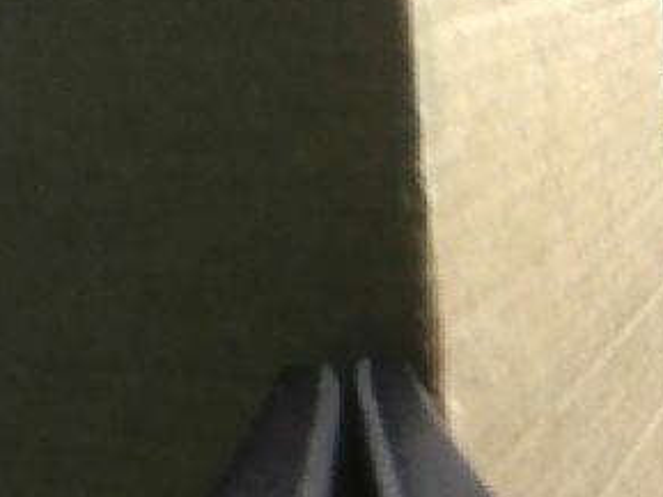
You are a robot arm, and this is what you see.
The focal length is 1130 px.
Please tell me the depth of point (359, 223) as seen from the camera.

11.9 cm

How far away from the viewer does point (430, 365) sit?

12.0 cm

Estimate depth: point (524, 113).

14.0 cm

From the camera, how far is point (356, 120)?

11.6 cm

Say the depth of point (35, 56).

13.1 cm

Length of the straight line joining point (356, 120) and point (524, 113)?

3.2 cm

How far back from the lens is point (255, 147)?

12.1 cm

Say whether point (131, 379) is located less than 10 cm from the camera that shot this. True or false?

False

